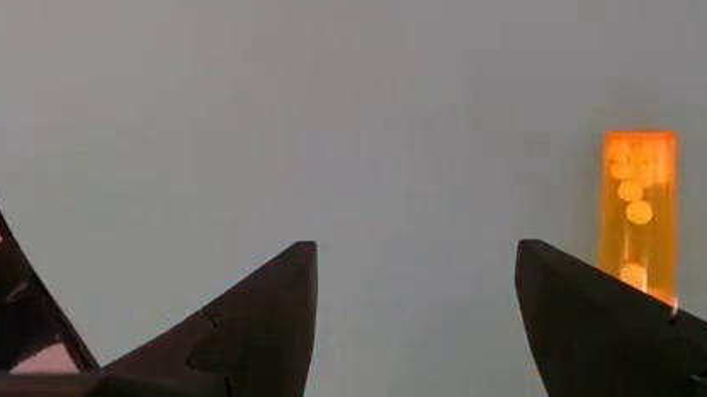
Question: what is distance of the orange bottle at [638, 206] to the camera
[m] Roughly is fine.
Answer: 0.18 m.

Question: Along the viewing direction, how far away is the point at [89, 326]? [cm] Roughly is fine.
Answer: 29 cm.

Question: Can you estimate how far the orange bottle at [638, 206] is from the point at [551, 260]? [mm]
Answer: 102 mm.

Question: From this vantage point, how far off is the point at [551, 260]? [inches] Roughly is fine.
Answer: 4 in.

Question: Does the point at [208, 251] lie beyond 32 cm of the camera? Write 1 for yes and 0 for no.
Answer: 0

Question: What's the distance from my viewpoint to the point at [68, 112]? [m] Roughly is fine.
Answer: 0.27 m.

